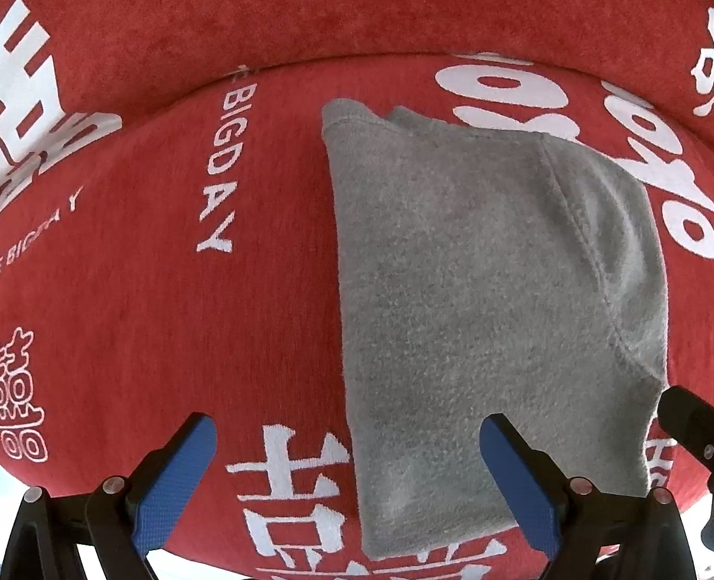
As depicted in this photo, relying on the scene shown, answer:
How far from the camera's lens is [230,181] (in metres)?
0.264

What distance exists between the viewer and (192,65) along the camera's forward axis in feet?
0.848

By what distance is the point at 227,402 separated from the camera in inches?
8.75

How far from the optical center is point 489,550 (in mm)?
188

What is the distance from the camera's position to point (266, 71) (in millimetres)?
299

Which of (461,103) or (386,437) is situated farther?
(461,103)

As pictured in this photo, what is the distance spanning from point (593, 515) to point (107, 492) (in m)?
0.121

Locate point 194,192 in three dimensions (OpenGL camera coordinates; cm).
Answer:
(-14.8, 9.3, -26.8)

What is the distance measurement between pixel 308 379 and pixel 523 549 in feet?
0.781

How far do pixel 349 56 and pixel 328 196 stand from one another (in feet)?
0.617

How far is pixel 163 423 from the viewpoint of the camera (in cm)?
22.7

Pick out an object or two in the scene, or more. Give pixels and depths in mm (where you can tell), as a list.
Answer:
- bright floor [0,539]
- red cushion [131,305]: 254 mm
- small grey fleece garment [478,289]: 167 mm

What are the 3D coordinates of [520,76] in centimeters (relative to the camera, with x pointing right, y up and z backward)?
(17.9, 23.7, -27.0)

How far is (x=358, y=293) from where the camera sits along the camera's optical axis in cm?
17.2

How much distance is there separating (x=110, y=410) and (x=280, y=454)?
191mm

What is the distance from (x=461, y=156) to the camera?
19.8 centimetres

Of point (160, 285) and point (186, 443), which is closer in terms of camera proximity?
point (186, 443)

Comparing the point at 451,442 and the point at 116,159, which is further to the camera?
the point at 116,159
